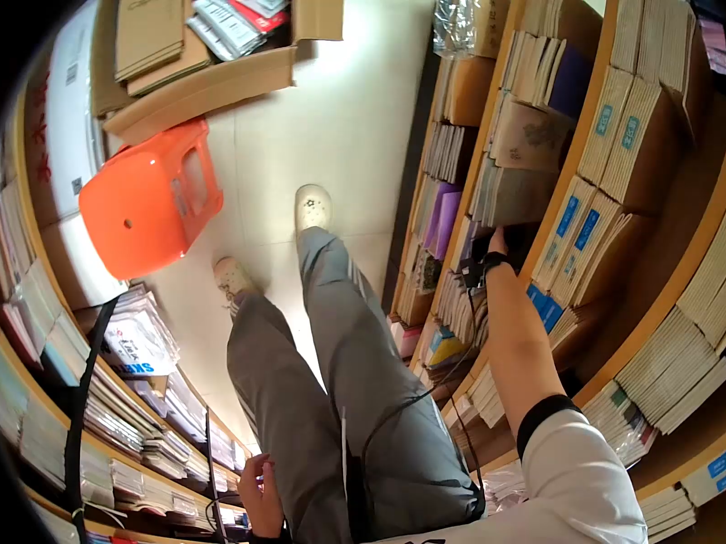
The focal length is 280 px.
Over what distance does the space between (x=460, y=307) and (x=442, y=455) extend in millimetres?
367

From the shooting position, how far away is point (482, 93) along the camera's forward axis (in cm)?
48.0

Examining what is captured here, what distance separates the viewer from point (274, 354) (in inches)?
24.99

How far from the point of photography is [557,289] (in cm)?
36.3

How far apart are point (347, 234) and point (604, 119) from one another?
75.9 cm

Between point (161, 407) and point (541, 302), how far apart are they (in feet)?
3.65

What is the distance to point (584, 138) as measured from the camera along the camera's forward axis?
266 mm

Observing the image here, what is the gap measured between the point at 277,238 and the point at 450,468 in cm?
73.7

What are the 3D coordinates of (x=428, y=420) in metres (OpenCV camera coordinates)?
(0.103, 0.245, 0.404)

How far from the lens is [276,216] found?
0.77 metres

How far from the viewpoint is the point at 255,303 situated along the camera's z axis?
752 mm

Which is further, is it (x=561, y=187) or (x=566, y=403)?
(x=561, y=187)

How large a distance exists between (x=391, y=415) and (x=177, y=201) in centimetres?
53.4

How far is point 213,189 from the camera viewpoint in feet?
1.98

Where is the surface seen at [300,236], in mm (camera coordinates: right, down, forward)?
(-176, -99, 763)

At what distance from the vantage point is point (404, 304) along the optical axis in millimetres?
927

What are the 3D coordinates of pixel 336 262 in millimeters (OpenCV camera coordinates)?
(-66, -24, 688)

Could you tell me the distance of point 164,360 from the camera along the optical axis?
69.1cm

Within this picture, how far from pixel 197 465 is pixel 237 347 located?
2.320ft
